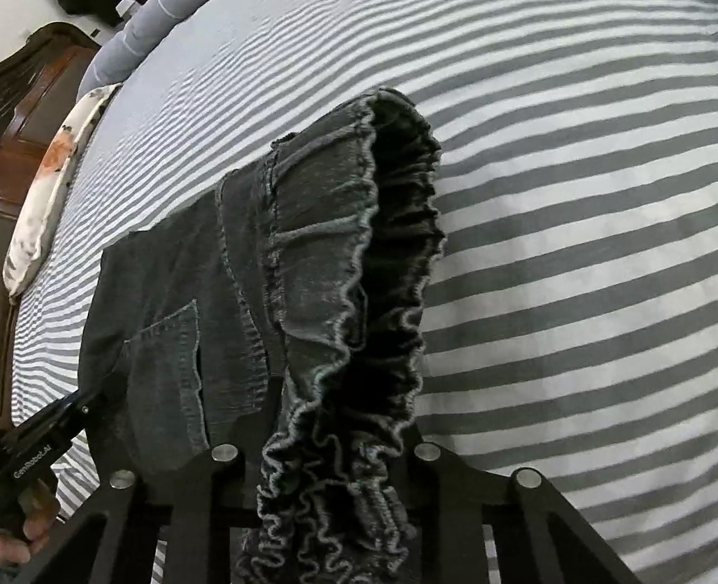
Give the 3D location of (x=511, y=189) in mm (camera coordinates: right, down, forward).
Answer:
(63, -42, 126)

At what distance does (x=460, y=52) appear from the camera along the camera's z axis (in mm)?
156

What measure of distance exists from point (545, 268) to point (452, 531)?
9.6 centimetres

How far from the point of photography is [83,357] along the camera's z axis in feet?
0.668

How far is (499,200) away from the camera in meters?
0.127

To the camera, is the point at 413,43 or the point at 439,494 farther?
the point at 413,43

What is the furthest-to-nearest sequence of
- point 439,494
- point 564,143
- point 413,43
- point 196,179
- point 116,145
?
point 116,145, point 196,179, point 413,43, point 564,143, point 439,494

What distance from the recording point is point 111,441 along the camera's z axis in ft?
0.579

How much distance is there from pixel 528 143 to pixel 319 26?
224 mm

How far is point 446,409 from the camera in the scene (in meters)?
0.118

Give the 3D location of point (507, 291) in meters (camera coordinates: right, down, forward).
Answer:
(0.055, 0.000, 0.119)

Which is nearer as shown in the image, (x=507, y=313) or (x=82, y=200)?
(x=507, y=313)

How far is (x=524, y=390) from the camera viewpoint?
10.7 centimetres

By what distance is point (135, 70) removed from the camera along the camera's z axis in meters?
0.734

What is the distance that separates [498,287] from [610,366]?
5.3cm

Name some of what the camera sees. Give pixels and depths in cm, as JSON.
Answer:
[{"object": "ruffled elastic waistband", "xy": [352, 278], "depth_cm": 7.5}]

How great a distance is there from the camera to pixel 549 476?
93mm

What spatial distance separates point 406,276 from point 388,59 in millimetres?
169
